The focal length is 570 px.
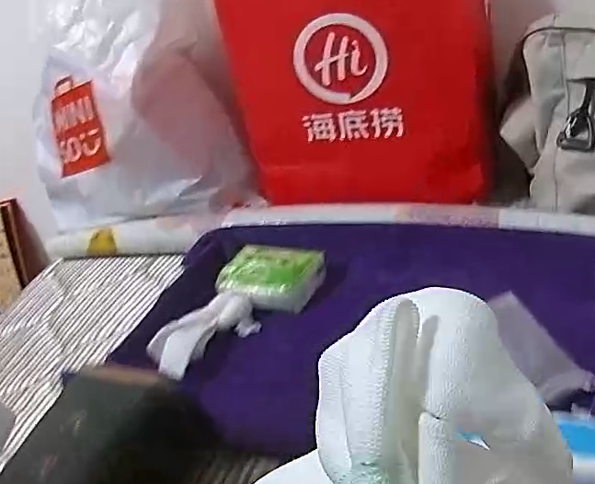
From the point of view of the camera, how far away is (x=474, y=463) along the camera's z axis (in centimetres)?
9.8

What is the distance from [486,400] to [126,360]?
0.325 metres

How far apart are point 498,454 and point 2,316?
61.7cm

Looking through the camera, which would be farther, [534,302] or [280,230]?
[280,230]

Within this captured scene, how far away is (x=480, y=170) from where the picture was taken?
1.622ft

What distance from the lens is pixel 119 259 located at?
608 mm

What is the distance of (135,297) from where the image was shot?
52.5 cm

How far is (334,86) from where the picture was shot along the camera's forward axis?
0.503 meters

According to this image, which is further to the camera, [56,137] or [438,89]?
[56,137]

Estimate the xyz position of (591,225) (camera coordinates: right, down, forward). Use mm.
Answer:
(219, -22, 391)

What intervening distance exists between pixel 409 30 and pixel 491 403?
0.411m

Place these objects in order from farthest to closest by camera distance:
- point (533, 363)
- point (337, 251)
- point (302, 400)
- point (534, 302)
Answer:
1. point (337, 251)
2. point (534, 302)
3. point (302, 400)
4. point (533, 363)

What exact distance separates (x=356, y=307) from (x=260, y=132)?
23.4cm

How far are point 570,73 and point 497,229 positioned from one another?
0.156 meters

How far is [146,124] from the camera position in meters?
0.536

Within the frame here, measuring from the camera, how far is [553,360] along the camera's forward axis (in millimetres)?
306

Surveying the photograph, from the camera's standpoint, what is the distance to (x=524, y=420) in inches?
4.14

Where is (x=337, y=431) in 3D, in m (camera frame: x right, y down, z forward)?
(0.008, 0.038, 0.109)

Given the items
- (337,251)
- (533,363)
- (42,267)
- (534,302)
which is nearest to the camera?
(533,363)

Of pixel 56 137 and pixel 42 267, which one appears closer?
pixel 56 137

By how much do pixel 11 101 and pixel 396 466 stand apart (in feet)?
2.995

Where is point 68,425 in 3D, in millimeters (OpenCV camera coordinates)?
(-132, 93, 289)

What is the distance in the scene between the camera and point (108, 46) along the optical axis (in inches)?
20.64
